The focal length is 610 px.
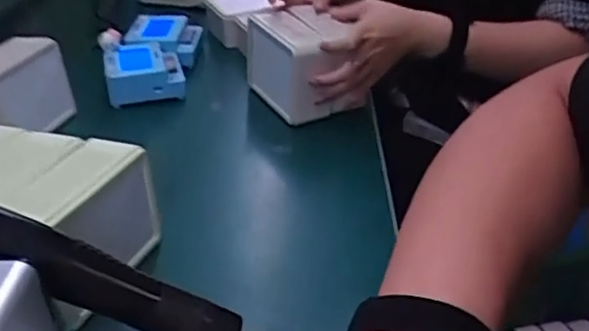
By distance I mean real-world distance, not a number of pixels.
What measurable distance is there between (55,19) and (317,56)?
636 mm

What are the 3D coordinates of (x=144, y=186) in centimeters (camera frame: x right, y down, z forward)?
(-13.1, 1.8, 53.8)

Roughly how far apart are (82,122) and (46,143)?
9.22 inches

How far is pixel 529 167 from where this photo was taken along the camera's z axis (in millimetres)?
320

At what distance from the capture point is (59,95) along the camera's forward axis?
0.748m

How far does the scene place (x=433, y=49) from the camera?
74.4cm

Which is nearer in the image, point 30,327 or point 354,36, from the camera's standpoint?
point 30,327

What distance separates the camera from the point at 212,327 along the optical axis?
1.337 feet

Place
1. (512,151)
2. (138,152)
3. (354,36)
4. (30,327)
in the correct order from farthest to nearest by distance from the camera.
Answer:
(354,36) > (138,152) > (30,327) > (512,151)

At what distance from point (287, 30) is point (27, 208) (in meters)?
0.366

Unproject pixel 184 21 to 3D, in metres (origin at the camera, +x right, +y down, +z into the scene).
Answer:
(-0.169, -0.222, 0.937)

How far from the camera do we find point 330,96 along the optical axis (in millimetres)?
725

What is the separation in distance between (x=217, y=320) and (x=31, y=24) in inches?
37.21

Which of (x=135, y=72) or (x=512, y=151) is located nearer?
(x=512, y=151)

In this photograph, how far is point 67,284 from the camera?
1.273ft

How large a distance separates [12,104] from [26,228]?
388 mm

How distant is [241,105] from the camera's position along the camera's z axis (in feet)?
2.591

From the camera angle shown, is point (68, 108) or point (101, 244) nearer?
point (101, 244)

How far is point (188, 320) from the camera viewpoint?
405mm

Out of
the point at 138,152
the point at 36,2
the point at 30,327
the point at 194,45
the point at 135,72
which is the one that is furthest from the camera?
the point at 36,2

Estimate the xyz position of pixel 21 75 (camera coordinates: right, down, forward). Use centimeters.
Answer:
(-32.2, -10.7, 72.2)

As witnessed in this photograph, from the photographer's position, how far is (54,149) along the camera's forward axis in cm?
53.1

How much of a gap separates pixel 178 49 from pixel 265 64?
0.172m
